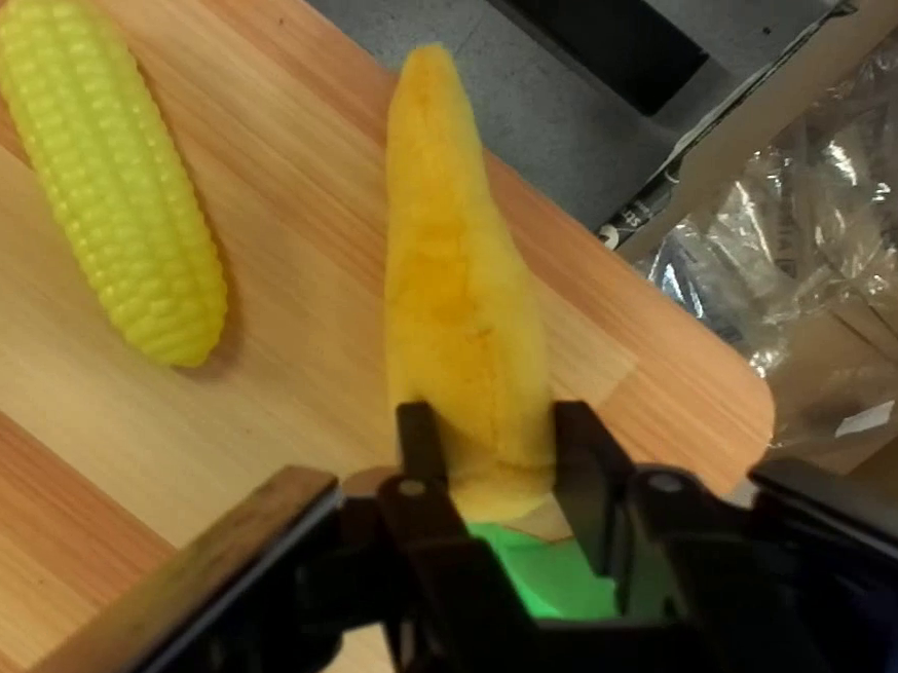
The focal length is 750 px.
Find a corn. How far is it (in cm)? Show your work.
Pixel: (84, 111)
Opposite edges: (51, 205), (176, 151)
Size in the image = sqrt((176 - 51)^2 + (205 - 151)^2) = 136 px
Actual size ≈ 3.1 cm
Depth = focal length * actual size / size in the image = 750 * 3.1 / 136 = 17.1 cm
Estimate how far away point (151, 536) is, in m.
0.213
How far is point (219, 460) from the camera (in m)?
0.207
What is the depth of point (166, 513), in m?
0.211
